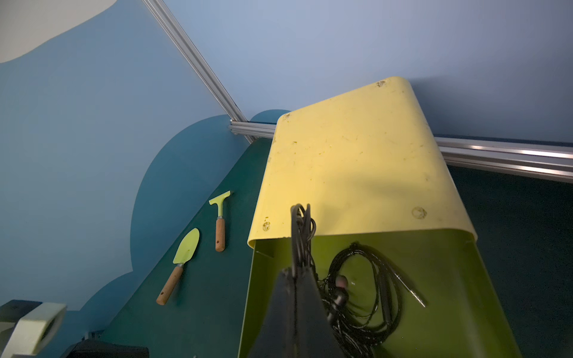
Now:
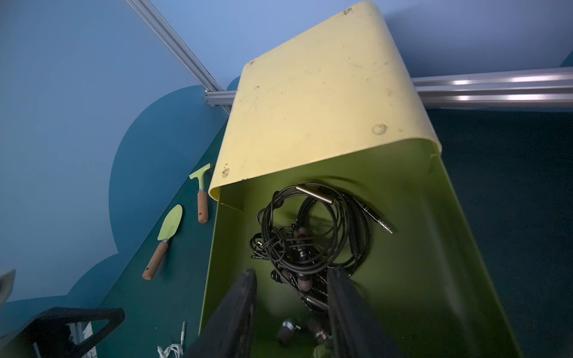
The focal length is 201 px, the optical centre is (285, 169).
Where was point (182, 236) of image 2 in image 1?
[197, 262]
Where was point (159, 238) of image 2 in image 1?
[175, 261]
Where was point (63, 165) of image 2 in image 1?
[97, 184]
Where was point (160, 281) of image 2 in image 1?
[173, 307]
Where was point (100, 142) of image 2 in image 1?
[132, 164]
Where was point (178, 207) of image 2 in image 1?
[195, 231]
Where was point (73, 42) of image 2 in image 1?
[123, 77]
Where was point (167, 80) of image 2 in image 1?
[198, 111]
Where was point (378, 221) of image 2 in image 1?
[410, 291]
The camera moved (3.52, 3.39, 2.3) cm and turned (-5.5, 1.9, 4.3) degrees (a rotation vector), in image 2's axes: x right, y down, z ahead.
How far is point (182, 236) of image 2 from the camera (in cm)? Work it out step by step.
Match in image 1: (197, 262)
Lens distortion: small, but non-square pixels can throw off triangulation
Estimated depth: about 53.2 cm
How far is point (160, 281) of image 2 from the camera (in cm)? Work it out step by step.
Match in image 1: (173, 307)
Lens distortion: small, but non-square pixels can throw off triangulation
Estimated depth: about 48.7 cm
